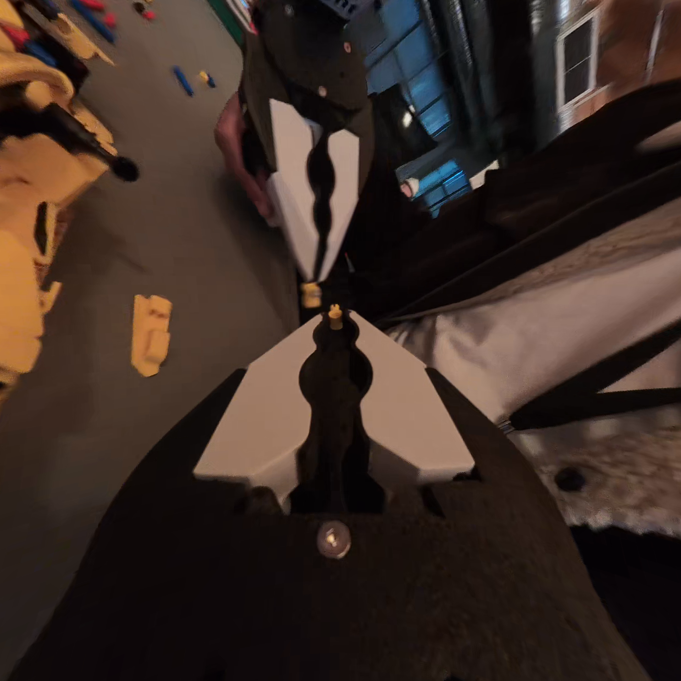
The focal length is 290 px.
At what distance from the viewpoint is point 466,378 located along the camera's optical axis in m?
0.238

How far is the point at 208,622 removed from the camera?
0.041m

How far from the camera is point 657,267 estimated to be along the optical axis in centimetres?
20.2

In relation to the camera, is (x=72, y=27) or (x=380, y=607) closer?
(x=380, y=607)

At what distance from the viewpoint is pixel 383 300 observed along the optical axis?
12.94 inches

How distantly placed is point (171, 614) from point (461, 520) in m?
0.050

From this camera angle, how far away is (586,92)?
2.922 m

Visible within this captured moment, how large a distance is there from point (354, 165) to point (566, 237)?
0.170 meters

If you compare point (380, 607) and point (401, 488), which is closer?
point (380, 607)

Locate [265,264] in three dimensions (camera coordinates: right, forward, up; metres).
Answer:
(-0.066, 0.249, 0.066)

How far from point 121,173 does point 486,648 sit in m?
0.151

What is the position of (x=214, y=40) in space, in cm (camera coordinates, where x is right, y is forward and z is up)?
(-17.6, 39.8, 41.8)

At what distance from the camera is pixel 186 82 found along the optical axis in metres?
0.259

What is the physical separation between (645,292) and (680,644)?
0.194 meters

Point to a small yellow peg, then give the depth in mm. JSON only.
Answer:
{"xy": [334, 319], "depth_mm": 137}

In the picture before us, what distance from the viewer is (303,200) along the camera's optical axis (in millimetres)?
173

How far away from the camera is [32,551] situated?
0.076 m

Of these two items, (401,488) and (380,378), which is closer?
(401,488)
